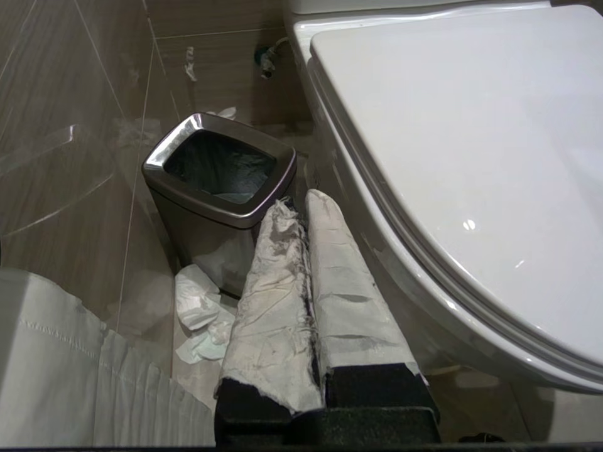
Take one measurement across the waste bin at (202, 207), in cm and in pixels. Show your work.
Actual span ~ 27.6 cm
Edge pixels: (178, 255), (245, 126)
Span in pixels = sqrt((245 - 178)**2 + (255 - 126)**2) = 145 px
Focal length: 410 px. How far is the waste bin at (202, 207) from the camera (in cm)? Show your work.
Depth = focal length * actual span / span in pixels = 410 * 27.6 / 145 = 78.0 cm
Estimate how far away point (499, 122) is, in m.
0.443
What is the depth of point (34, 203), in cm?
36.1
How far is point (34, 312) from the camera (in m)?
0.181
